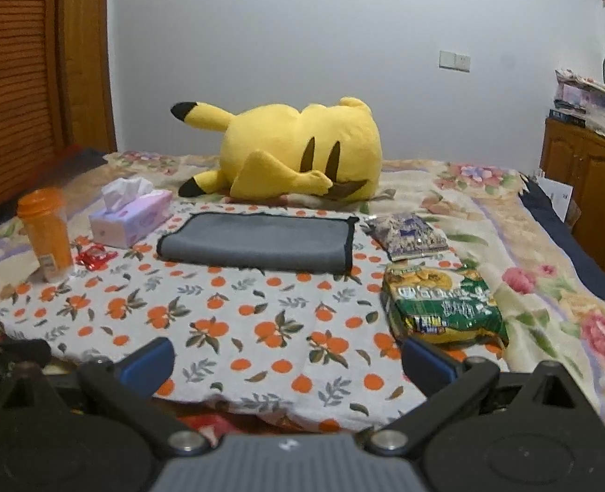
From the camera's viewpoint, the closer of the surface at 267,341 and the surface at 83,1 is the surface at 267,341.
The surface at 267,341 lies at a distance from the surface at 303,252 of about 17 centimetres.
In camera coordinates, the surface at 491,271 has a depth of 52 centimetres.
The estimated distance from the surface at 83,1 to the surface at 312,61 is 138 centimetres.
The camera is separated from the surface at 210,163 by 108 centimetres.
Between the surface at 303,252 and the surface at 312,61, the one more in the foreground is the surface at 303,252.
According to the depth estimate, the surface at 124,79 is 173 centimetres from the camera.
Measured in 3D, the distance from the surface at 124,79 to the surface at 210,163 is 126 centimetres.
